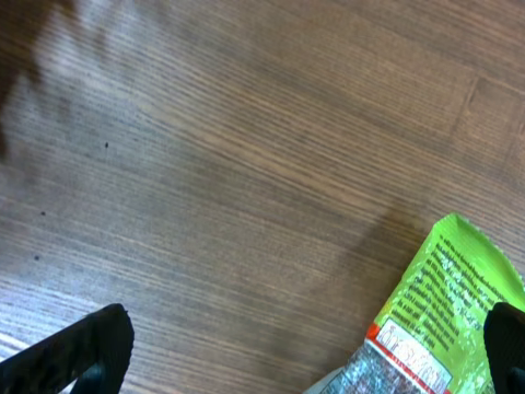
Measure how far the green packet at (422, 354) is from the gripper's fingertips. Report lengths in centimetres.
Close to 9.7 centimetres.

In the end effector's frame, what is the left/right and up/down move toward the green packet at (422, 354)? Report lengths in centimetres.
Go 5.3 centimetres right and 6.7 centimetres down.

